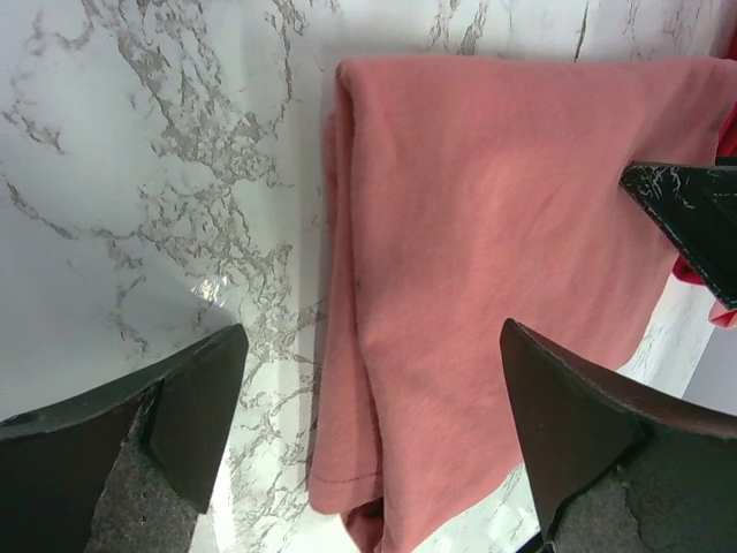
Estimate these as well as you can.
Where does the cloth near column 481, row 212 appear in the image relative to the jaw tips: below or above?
Above

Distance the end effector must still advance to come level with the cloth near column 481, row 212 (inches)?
1.7 inches

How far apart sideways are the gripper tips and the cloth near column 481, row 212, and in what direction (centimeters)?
Right by 4.1 centimeters

